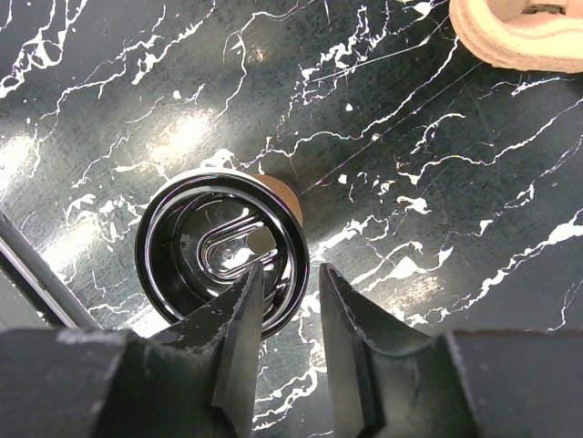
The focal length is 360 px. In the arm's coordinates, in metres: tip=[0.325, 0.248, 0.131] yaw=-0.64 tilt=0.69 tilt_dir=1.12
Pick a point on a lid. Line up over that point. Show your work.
Lid: pixel (246, 232)
Going straight down, the gripper lands at: (298, 255)
Gap right in the image ≈ -0.027 m
Gap up in the image ≈ 0.008 m
Image right, in the arm's axes = (cos(yaw), sin(yaw)) = (cos(-0.64), sin(-0.64)) = (0.802, -0.597)
Image up, in the arm's axes = (-sin(yaw), cos(yaw)) = (0.597, 0.802)
Move = gap right · image right + gap up · image up = -0.027 · (0.802, -0.597) + 0.008 · (0.597, 0.802) = (-0.017, 0.023) m
Goal = tip + move = (0.325, 0.248) + (-0.017, 0.023) = (0.308, 0.271) m
Distance to move = √((-0.017)² + 0.023²) = 0.029 m
Already lined up (within 0.02 m)? 0.029 ≥ 0.02, so no
